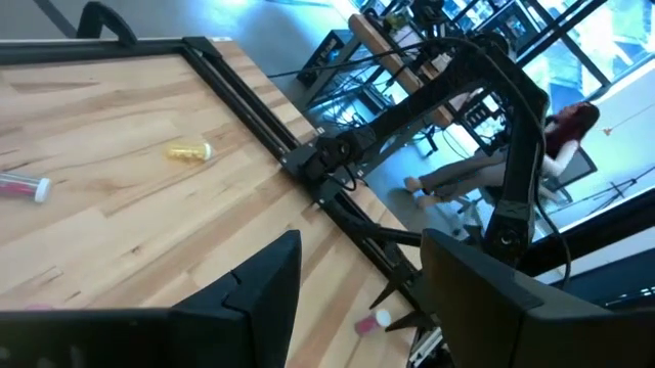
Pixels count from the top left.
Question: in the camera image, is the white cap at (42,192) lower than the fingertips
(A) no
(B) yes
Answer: A

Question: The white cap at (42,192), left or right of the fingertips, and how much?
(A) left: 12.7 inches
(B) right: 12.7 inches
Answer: A

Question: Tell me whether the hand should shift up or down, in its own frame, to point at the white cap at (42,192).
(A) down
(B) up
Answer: A

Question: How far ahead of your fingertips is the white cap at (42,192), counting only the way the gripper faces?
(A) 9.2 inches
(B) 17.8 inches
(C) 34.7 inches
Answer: A

